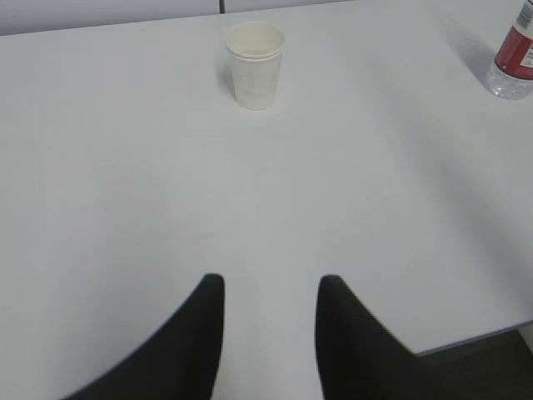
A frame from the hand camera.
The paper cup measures 5.7 centimeters across.
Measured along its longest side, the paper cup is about 10.3 centimeters.
